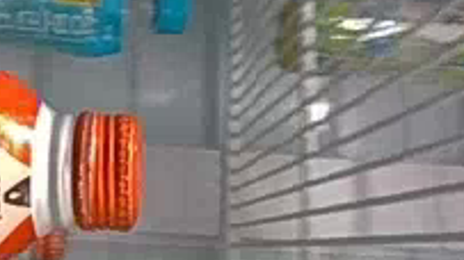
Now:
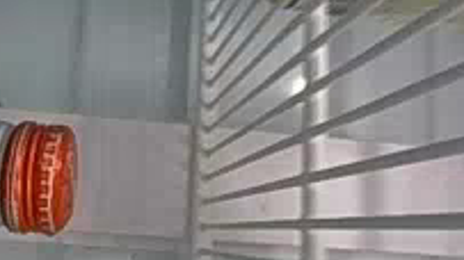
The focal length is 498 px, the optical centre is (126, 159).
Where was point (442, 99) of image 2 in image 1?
[416, 125]
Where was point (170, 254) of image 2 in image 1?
[209, 248]
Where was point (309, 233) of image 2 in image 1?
[308, 217]
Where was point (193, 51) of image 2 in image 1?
[220, 93]
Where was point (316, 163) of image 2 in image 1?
[311, 174]
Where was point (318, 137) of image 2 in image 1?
[312, 158]
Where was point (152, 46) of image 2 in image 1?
[188, 91]
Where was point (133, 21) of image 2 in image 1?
[174, 72]
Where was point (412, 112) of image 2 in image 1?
[393, 137]
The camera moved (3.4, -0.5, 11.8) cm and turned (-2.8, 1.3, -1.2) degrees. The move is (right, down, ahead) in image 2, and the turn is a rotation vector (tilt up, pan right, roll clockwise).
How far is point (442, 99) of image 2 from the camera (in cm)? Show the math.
Match in image 1: (416, 125)
Lens distortion: small
Corrected for the turn = (416, 125) rotated by (2.8, -1.3, 1.2) degrees = (403, 107)
Shift in x = 403 - 442 = -39 px
Pixels from centre = 403 - 126 = 277 px
Depth = (focal length × move right - pixels from centre × move ahead) / shift = (498 × 3.4 - 277 × 11.8) / (-39) = (1693.2 - 3268.6) / (-39) = -1575.4 / (-39) = 40.4 cm
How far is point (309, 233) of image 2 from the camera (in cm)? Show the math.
Match in image 1: (308, 217)
Lens distortion: small
Corrected for the turn = (308, 217) rotated by (2.8, -1.3, 1.2) degrees = (294, 196)
Shift in y = 196 - 233 = -37 px
Pixels from centre = 196 - 159 = 37 px
Depth = (focal length × move down - pixels from centre × move ahead) / shift = (498 × (-0.5) - 37 × 11.8) / (-37) = (-249 - 436.6) / (-37) = -685.6 / (-37) = 18.5 cm
